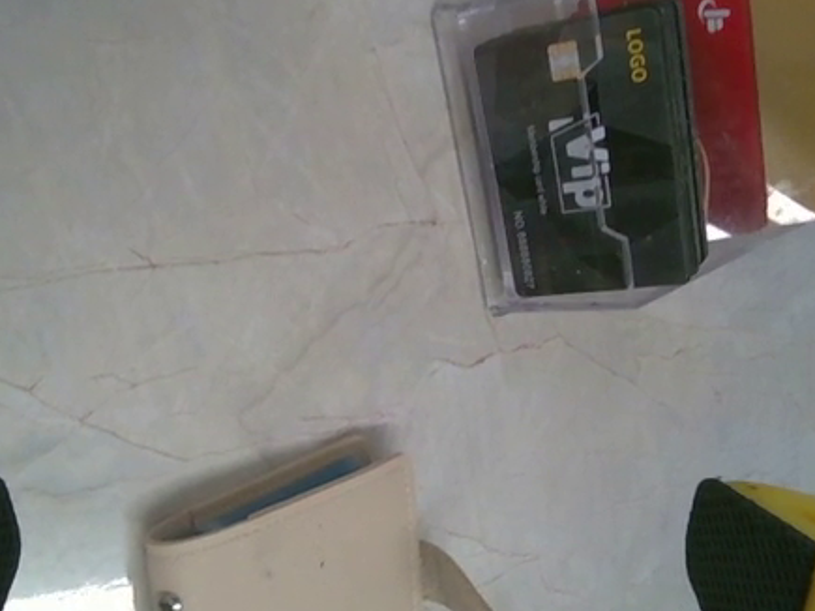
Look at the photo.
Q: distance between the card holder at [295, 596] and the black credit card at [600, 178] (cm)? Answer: 14.8 cm
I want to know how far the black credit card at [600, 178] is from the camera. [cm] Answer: 22.4 cm
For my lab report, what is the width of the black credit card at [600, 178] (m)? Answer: 0.061 m
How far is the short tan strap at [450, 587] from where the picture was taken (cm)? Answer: 22.6 cm
